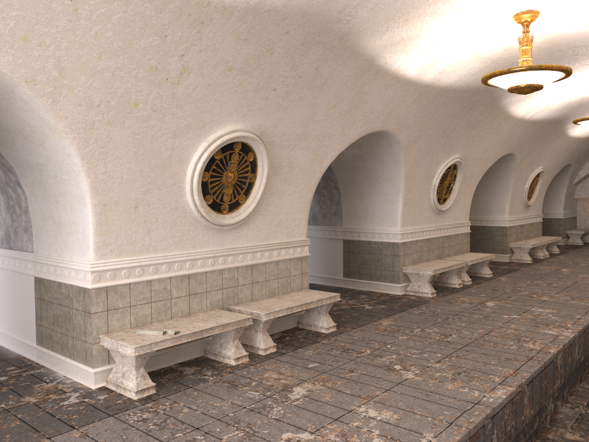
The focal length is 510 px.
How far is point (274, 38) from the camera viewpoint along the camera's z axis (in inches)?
203

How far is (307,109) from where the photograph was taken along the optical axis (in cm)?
640

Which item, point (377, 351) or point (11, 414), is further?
point (377, 351)

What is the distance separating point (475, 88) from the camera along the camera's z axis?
8.51 meters

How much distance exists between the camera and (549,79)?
235 inches

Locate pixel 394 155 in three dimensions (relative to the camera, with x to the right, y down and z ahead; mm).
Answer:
(1745, -1145, 8867)

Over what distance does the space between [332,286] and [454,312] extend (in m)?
2.94

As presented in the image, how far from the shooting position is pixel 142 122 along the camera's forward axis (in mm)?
4894

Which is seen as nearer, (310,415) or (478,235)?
(310,415)

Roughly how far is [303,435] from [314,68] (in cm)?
395

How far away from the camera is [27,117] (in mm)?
4469

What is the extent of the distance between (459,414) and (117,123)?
396cm

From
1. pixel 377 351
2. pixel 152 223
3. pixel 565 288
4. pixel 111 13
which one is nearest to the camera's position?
pixel 111 13

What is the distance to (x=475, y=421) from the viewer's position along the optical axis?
13.6ft

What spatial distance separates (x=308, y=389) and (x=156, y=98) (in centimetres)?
312

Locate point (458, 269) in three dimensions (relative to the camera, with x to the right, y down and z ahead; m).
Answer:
(3.29, 0.97, 10.21)

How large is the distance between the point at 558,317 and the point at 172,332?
5.80 metres

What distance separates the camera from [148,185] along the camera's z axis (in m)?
5.23

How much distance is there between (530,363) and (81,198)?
4971 mm

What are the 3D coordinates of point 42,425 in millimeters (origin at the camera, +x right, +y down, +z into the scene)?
(-2050, 1658, 4147)

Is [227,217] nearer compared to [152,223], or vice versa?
[152,223]

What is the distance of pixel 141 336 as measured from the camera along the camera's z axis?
193 inches

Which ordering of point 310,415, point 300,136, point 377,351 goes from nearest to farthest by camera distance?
point 310,415 → point 377,351 → point 300,136
